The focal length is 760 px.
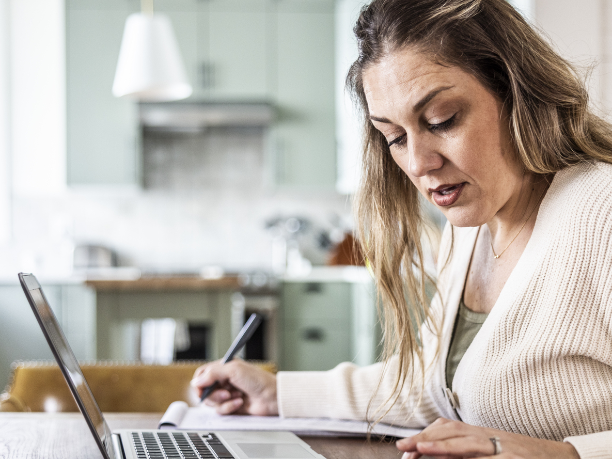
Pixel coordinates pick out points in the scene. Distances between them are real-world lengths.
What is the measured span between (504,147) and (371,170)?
1.00 ft

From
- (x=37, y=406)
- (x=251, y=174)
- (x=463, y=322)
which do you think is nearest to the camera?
(x=463, y=322)

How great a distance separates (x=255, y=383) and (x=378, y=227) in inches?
13.1

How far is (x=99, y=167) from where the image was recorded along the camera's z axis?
4.68 metres

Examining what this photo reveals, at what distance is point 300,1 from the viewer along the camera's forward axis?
15.9 feet

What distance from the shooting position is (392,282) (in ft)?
4.08

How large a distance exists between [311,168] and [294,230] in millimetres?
417

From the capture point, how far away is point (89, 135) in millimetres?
4659

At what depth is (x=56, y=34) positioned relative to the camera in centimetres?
499

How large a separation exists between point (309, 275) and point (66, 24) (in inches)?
84.6

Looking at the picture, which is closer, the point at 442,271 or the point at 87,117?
the point at 442,271

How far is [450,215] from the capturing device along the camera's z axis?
1065 millimetres

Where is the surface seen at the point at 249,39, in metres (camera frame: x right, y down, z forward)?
(-0.36, -1.20, 4.80)

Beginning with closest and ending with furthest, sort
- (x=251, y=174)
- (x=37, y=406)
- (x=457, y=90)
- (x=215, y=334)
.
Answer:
1. (x=457, y=90)
2. (x=37, y=406)
3. (x=215, y=334)
4. (x=251, y=174)

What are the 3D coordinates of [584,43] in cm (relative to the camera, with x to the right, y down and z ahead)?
(92, -62, 256)

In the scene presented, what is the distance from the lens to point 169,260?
5.09 meters

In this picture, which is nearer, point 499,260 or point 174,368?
point 499,260

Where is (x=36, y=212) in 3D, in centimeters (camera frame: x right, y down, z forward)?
(-177, -11, 495)

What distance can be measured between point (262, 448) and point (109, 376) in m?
0.71

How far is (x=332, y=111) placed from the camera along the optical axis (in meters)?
4.83

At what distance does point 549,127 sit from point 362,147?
36 cm

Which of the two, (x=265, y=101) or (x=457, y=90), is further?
(x=265, y=101)

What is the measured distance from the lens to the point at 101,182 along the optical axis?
470 cm
